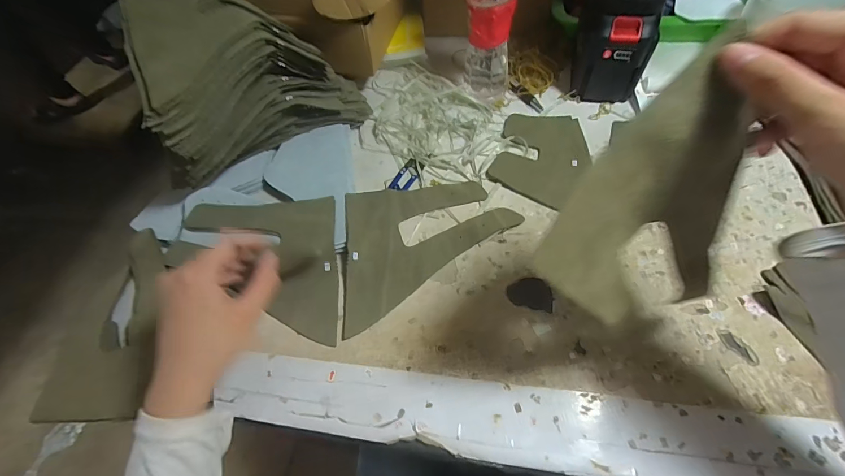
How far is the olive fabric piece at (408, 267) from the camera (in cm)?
40.6
